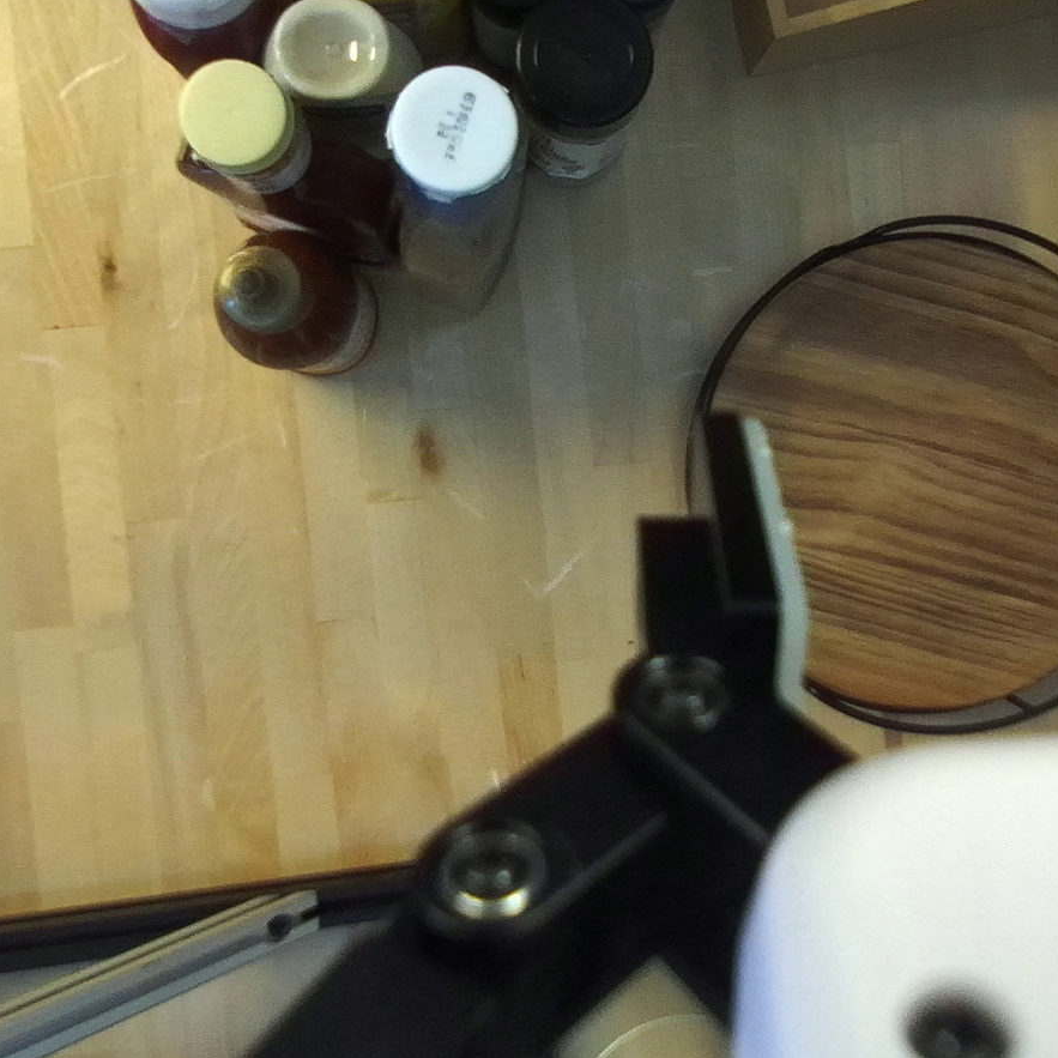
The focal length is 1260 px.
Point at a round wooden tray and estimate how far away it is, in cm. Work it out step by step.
Pixel: (936, 378)
Edges: (871, 243), (1032, 686)
Apparent size = sqrt((1032 - 871)**2 + (686 - 243)**2) = 471 px
Physical size ~ 22.8 cm
Distance from the camera = focal length * physical size / apparent size = 1260 * 22.8 / 471 = 61.0 cm
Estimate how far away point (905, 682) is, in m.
0.606
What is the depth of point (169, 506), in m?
0.605
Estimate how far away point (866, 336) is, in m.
0.606
